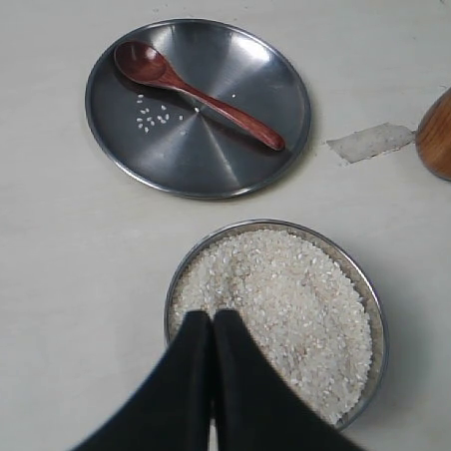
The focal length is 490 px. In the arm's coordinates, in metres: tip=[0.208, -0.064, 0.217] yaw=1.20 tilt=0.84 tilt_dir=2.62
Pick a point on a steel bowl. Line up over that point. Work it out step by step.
Steel bowl: at (330, 248)
Where the gripper would land: (149, 423)
Gap right in the picture: about 0.112 m
Gap up in the picture: about 0.106 m
Picture right, in the arm's axes = (cos(yaw), sin(yaw)) = (cos(1.20), sin(1.20)) = (0.362, 0.932)
Picture up, in the arm's axes = (-sin(yaw), cos(yaw)) = (-0.932, 0.362)
Move = gap right * picture right + gap up * picture up = 0.112 * (0.362, 0.932) + 0.106 * (-0.932, 0.362) = (-0.058, 0.143) m
Goal = tip + move = (0.208, -0.064) + (-0.058, 0.143) = (0.150, 0.079) m
Length of the move = sqrt((-0.058)^2 + 0.143^2) = 0.154 m
Lined up to begin with (within 0.02 m)? 0.154 >= 0.02, so no
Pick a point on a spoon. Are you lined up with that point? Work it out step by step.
Spoon: at (140, 62)
Where the gripper would land: (149, 423)
Gap right in the picture: about -0.026 m
Gap up in the picture: about 0.306 m
Picture right, in the arm's axes = (cos(yaw), sin(yaw)) = (cos(1.20), sin(1.20)) = (0.362, 0.932)
Picture up, in the arm's axes = (-sin(yaw), cos(yaw)) = (-0.932, 0.362)
Move = gap right * picture right + gap up * picture up = -0.026 * (0.362, 0.932) + 0.306 * (-0.932, 0.362) = (-0.295, 0.087) m
Goal = tip + move = (0.208, -0.064) + (-0.295, 0.087) = (-0.087, 0.023) m
Length of the move = sqrt((-0.295)^2 + 0.087^2) = 0.308 m
Lined up (within 0.02 m)? 0.308 >= 0.02, so no
